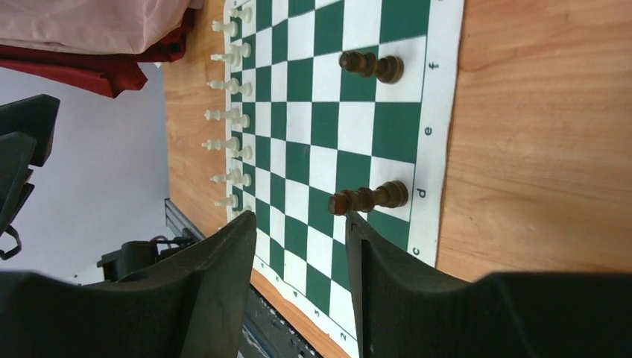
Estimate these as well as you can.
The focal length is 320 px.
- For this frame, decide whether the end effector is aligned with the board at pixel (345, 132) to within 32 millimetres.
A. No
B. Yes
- A
